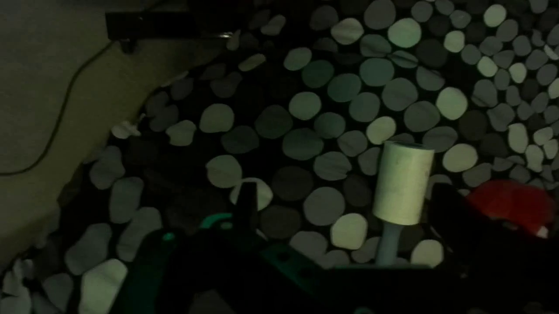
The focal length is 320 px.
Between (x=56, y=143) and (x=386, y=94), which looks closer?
(x=386, y=94)

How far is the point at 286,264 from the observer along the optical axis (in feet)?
0.290

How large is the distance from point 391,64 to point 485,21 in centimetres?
16.9

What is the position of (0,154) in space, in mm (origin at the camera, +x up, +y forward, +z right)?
(12, 983, -860)

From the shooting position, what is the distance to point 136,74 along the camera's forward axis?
1014mm

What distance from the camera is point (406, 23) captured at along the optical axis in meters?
0.443

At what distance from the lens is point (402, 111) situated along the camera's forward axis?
17.35 inches

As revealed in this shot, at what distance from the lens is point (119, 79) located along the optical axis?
1007mm

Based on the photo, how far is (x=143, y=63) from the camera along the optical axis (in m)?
1.010

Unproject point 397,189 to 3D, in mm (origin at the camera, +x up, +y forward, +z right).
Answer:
(-40, 411, 149)

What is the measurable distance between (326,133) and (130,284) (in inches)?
14.32

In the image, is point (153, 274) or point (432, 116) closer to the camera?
point (153, 274)

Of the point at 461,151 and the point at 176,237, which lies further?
the point at 461,151

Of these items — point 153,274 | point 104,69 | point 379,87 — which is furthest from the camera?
point 104,69

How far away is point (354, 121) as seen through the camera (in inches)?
17.04

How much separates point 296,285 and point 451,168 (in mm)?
448

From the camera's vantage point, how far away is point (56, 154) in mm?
1020

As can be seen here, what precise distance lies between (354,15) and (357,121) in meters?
0.149

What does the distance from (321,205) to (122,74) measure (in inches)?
34.04

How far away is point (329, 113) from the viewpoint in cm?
42.8

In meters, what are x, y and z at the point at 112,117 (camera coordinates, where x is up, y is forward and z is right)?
(0.132, 1.028, -0.543)

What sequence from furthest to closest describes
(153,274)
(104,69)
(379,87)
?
(104,69), (379,87), (153,274)

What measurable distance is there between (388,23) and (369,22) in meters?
0.027
